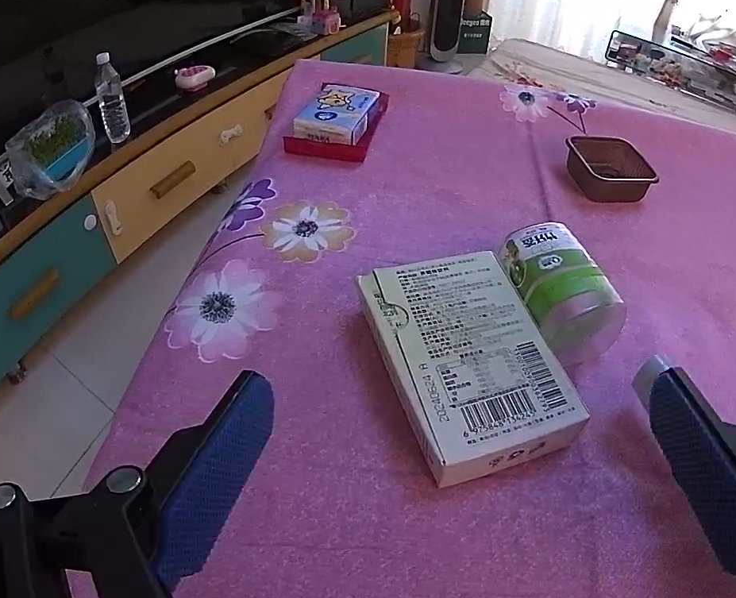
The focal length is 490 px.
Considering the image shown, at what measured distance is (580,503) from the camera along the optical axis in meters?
0.201

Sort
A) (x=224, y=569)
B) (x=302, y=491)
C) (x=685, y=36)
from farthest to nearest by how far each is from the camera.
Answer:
(x=685, y=36), (x=302, y=491), (x=224, y=569)

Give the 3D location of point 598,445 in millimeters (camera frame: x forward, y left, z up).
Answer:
(221, -113, -78)

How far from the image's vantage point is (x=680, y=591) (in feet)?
0.536

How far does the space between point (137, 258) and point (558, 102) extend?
122.0 centimetres

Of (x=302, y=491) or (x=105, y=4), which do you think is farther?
(x=105, y=4)

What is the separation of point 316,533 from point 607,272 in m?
0.246

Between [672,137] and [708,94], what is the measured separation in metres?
2.194

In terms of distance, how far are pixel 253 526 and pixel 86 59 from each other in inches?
55.55

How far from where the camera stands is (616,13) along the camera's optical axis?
2145 mm

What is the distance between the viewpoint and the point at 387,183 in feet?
1.209

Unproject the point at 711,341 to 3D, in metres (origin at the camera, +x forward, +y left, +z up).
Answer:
(0.260, -0.220, -0.033)

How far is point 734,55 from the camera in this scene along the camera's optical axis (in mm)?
1829

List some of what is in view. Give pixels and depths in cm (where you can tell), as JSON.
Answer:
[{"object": "blue pack", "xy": [337, 113], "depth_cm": 38.4}, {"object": "green cup", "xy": [568, 291], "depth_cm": 23.1}, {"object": "pink cloth", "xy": [699, 279], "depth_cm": 29.7}, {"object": "white box", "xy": [468, 363], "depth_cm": 22.3}, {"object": "brown tray", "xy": [611, 168]}]

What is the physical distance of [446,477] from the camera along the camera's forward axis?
0.657 feet

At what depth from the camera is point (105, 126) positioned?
1.059 meters

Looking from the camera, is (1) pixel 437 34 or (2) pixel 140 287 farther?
(1) pixel 437 34

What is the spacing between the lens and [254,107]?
1409mm
